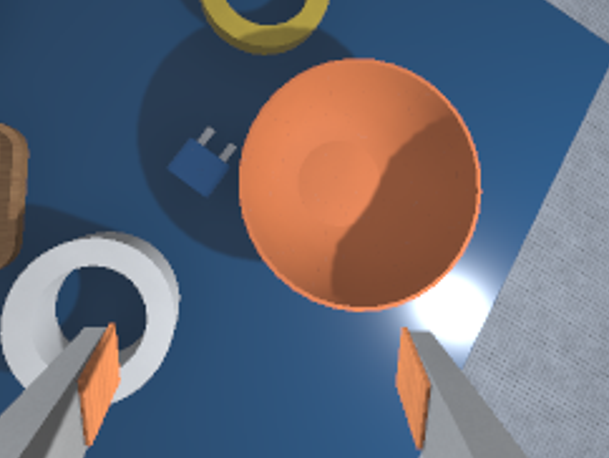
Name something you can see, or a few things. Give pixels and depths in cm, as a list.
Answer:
- plug (200, 164): 35.1 cm
- bowl (361, 184): 40.1 cm

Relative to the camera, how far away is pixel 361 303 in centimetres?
34.5

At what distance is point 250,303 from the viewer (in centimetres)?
39.4

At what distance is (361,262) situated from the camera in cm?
38.7

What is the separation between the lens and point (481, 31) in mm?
416

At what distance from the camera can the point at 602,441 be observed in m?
1.57
